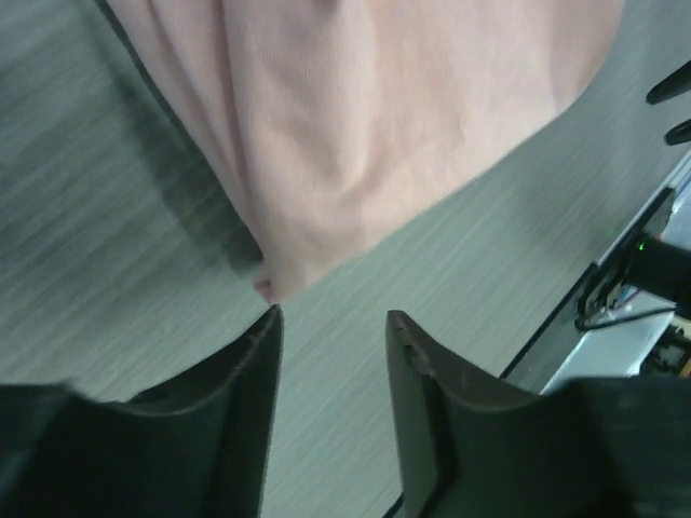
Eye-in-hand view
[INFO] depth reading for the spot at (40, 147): 12 cm
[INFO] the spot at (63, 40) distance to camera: 11 cm
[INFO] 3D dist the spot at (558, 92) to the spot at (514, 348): 26 cm
